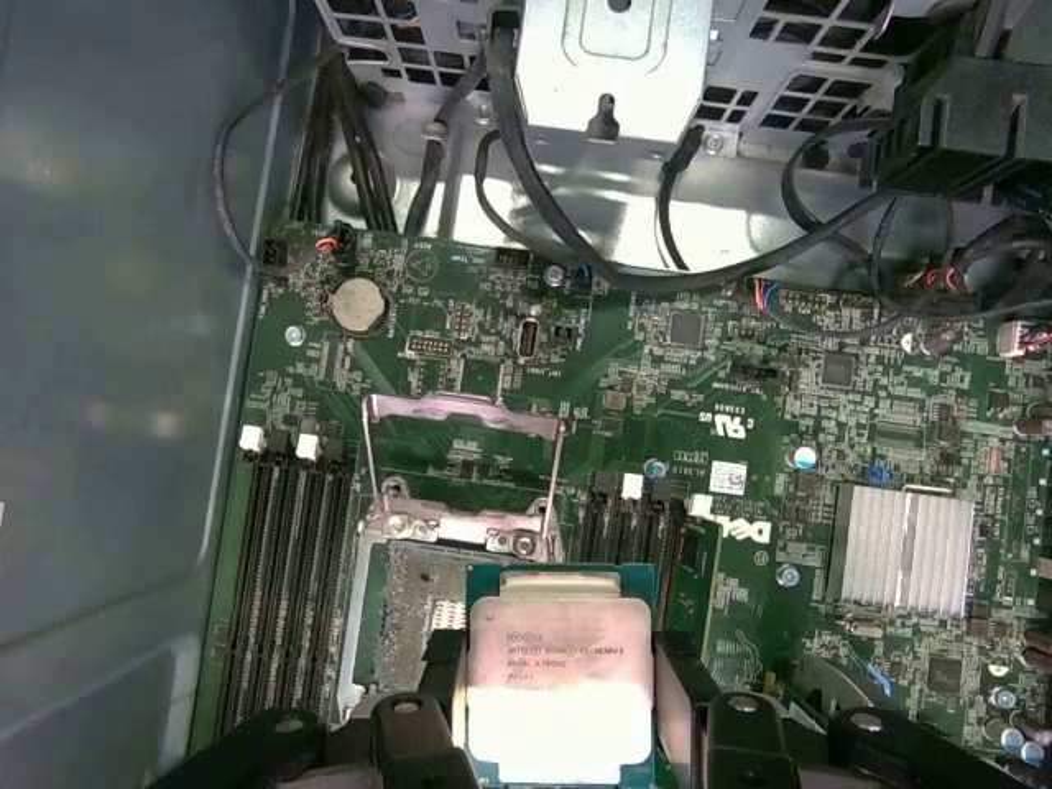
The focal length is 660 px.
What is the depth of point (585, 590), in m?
0.162
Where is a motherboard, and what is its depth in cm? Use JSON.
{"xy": [830, 500], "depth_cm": 24.0}
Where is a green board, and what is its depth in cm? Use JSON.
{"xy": [687, 382], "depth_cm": 24.4}
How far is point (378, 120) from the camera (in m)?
0.268
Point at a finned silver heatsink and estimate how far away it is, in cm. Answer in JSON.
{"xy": [899, 541], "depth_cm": 23.0}
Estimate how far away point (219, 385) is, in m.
0.235
